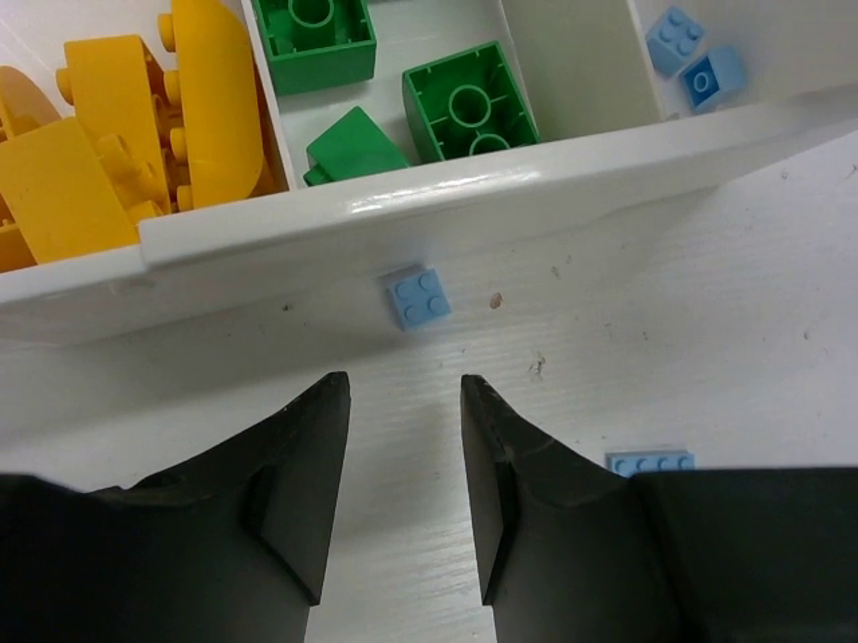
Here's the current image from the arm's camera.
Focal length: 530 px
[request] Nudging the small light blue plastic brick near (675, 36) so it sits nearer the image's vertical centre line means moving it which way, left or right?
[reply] left
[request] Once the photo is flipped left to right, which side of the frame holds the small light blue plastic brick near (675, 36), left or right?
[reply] left
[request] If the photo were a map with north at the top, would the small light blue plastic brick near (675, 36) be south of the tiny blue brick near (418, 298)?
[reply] no
